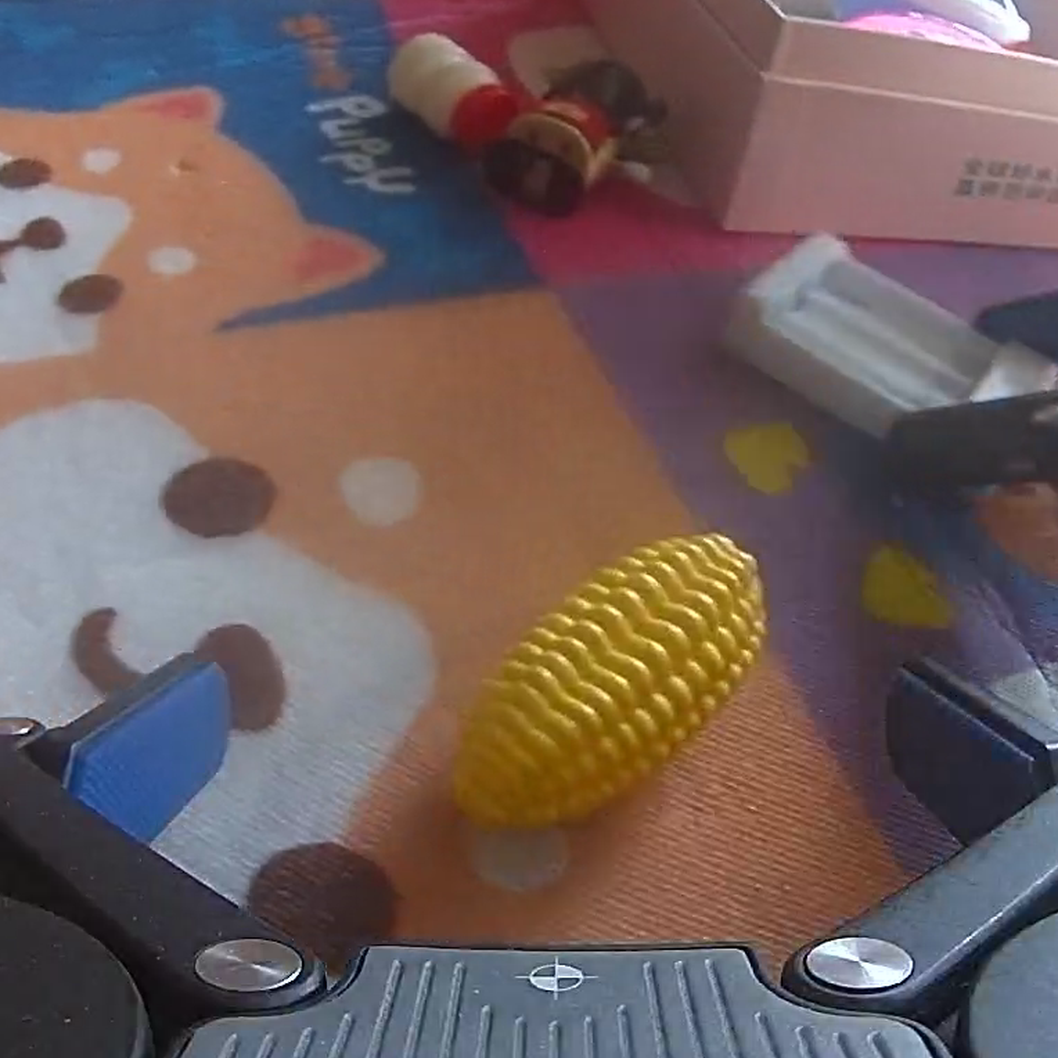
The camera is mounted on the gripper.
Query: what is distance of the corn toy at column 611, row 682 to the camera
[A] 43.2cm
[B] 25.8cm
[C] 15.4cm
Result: [C] 15.4cm
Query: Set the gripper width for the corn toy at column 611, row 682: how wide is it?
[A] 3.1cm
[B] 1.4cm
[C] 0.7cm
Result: [A] 3.1cm
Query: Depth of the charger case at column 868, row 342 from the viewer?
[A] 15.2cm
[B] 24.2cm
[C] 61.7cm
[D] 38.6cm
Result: [B] 24.2cm
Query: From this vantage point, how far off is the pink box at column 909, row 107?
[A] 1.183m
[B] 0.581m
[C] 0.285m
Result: [C] 0.285m
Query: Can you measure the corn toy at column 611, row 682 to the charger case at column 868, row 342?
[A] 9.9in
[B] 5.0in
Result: [B] 5.0in
